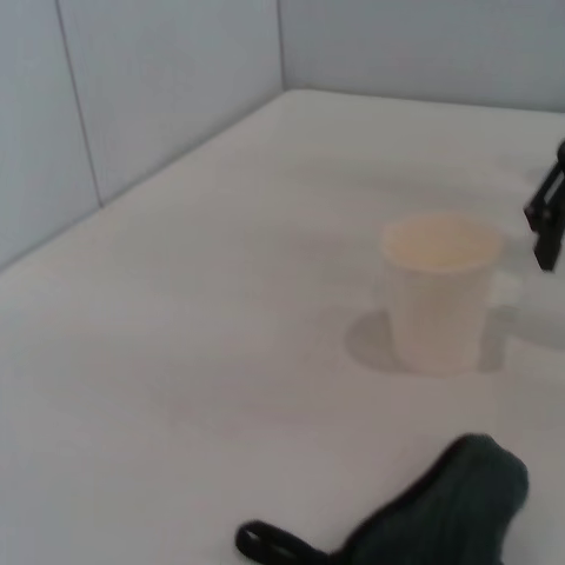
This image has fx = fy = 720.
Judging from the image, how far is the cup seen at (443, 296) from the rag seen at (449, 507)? 12.0 cm.
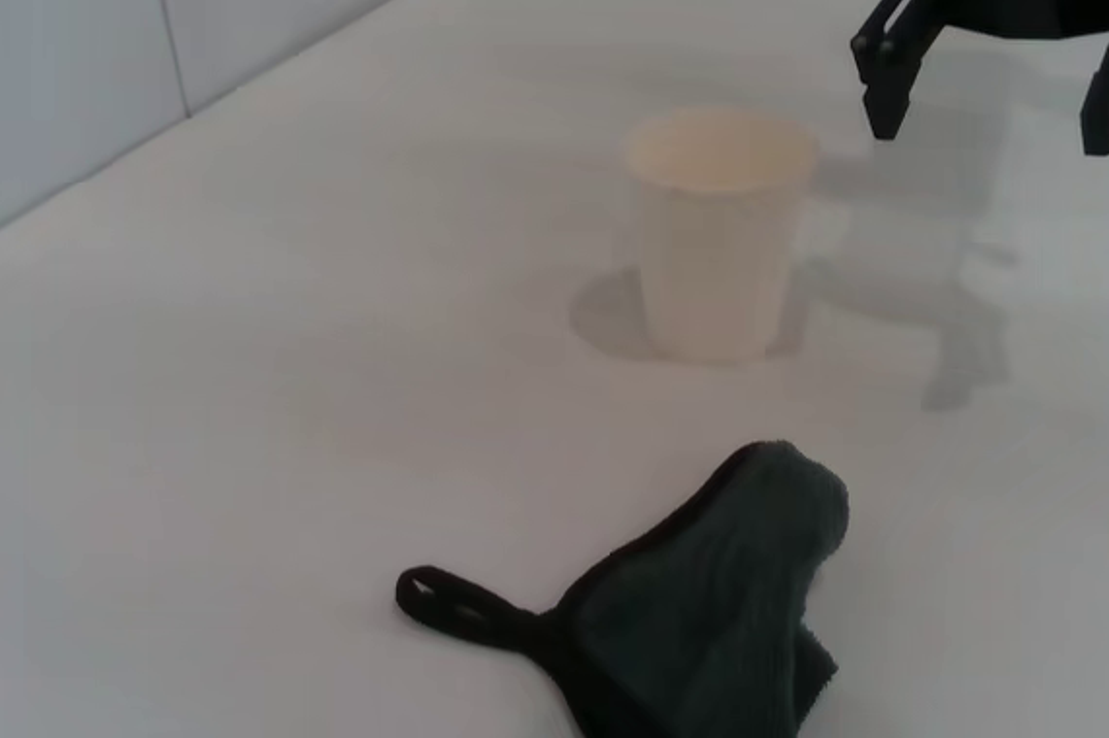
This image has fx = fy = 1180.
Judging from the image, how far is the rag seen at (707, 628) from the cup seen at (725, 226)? 14.5 cm.
